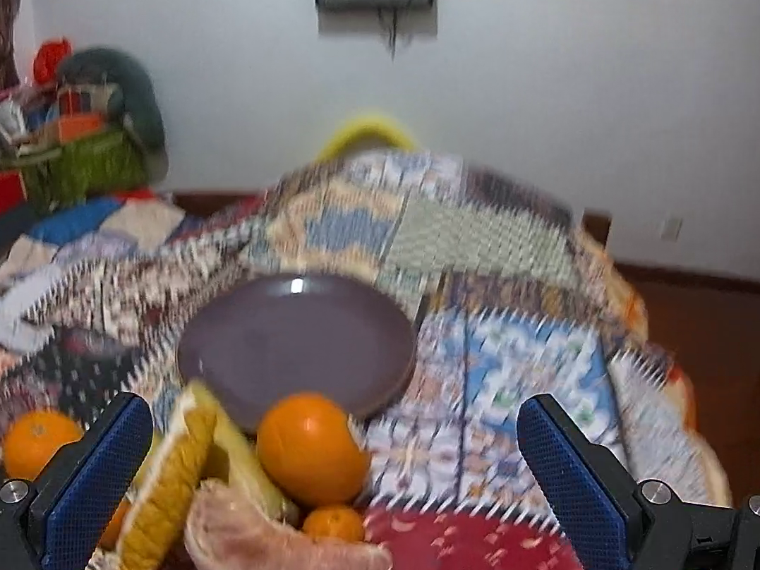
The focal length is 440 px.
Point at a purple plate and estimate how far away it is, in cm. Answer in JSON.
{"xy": [272, 338], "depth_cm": 37.4}
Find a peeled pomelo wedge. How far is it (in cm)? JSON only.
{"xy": [252, 558], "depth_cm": 17.2}
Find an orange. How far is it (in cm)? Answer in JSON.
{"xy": [308, 450], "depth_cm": 21.2}
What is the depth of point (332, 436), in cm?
21.6
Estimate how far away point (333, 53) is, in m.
1.403
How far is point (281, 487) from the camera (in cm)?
22.0
